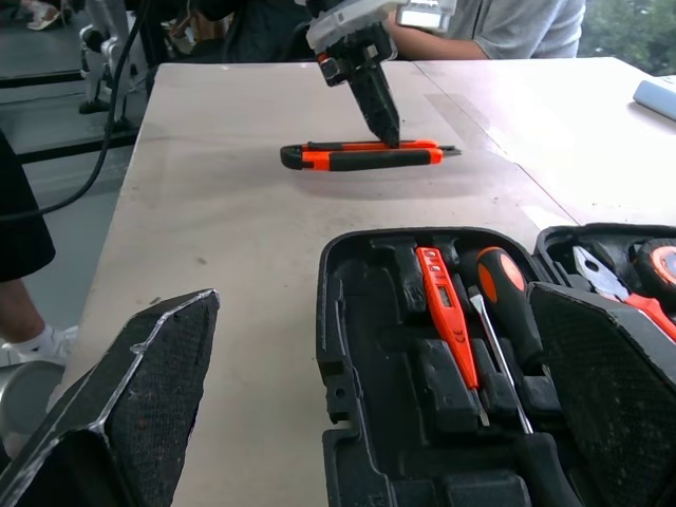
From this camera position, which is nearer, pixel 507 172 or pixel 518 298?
pixel 518 298

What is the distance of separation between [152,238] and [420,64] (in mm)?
472

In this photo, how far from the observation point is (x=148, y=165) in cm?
38.7

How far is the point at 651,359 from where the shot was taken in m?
0.062

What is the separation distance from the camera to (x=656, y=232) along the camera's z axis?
26.9cm

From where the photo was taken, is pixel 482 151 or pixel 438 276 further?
pixel 482 151

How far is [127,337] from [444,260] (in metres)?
0.216

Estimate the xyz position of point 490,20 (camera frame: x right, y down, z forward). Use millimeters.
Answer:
(336, -494, 886)

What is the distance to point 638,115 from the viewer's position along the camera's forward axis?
48.5 cm

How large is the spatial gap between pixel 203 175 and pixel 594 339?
1.145ft

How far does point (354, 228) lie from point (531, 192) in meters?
0.161

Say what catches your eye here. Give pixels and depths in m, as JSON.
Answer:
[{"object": "slim orange tester screwdriver", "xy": [443, 317], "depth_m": 0.227}]

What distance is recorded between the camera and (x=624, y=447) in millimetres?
66

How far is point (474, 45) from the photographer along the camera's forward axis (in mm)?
889

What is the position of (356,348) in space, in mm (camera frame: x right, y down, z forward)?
(13, 52, 227)

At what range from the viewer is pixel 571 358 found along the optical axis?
8.2 centimetres

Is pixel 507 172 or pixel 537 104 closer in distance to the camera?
pixel 507 172

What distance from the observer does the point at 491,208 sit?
338 millimetres
